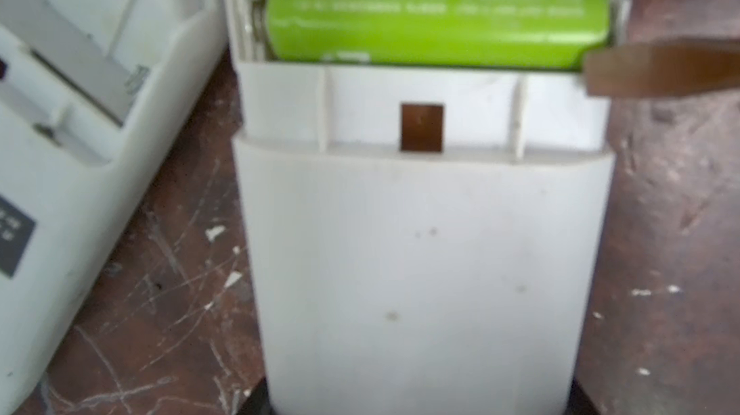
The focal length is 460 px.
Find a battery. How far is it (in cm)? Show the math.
Location: (333, 21)
Opposite edges: (264, 20), (608, 28)
Span in the image = sqrt((608 - 264)^2 + (28 - 20)^2) = 344 px
Actual span ≈ 4.5 cm
Depth = focal length * actual span / span in the image = 460 * 4.5 / 344 = 6.0 cm
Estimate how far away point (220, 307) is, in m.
0.103
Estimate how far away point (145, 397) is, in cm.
12.1
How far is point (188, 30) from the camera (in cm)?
6.5
